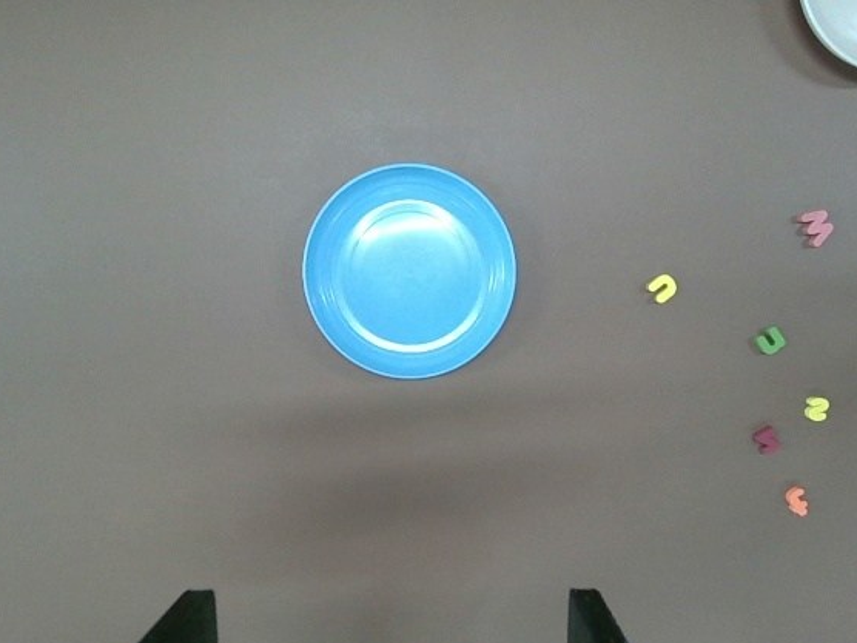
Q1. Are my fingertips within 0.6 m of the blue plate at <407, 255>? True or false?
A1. true

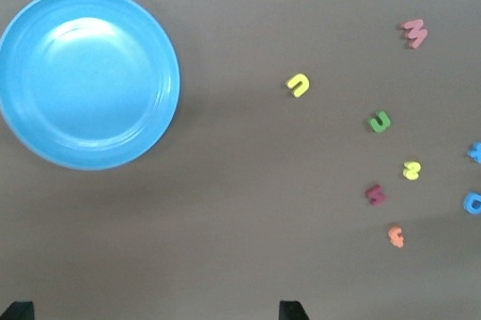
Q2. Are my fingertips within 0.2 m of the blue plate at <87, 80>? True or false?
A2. false

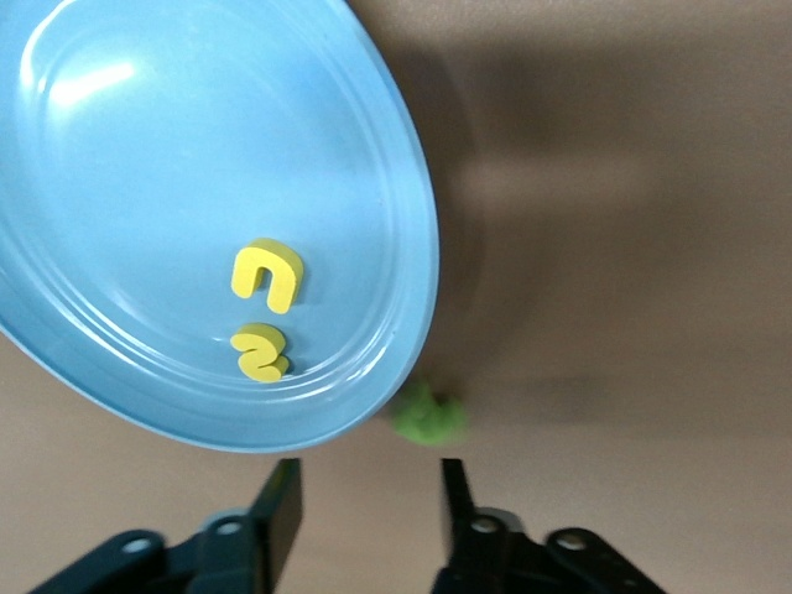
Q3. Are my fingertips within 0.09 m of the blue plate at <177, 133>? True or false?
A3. false

